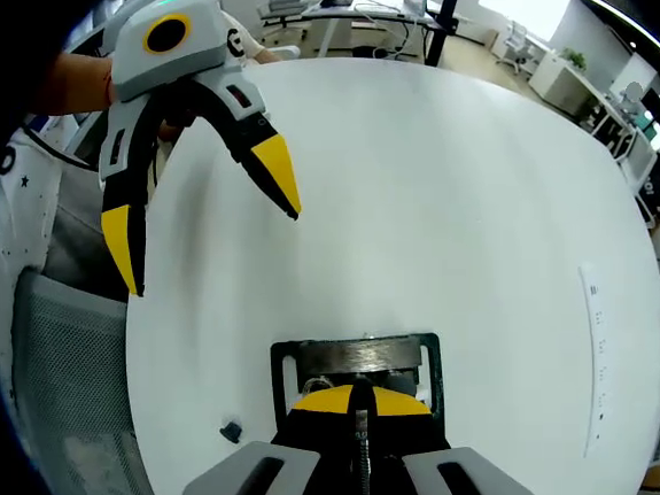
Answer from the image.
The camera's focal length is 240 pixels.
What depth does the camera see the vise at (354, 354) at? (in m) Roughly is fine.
0.14 m
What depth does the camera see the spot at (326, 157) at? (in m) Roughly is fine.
0.26 m
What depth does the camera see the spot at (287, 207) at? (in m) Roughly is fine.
0.13 m
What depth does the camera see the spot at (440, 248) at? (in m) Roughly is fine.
0.21 m
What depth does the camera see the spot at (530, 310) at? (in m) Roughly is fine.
0.18 m
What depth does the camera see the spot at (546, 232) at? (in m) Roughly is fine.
0.22 m
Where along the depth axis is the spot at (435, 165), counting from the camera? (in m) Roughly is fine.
0.26 m
